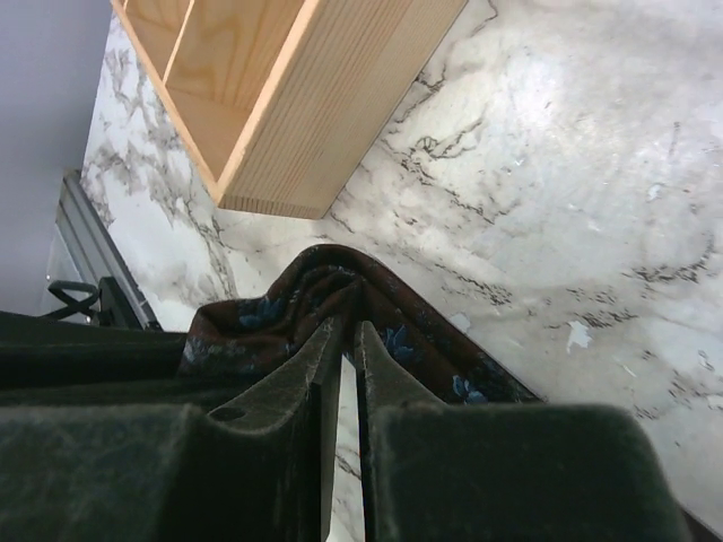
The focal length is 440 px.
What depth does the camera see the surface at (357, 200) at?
Around 0.190 metres.
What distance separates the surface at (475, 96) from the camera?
Around 0.152 metres.
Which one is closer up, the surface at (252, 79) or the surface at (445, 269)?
The surface at (445, 269).
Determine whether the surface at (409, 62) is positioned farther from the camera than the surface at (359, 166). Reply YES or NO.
NO.
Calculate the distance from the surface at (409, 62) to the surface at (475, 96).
Around 0.029 metres.
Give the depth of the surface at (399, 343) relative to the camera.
Around 0.155 metres.
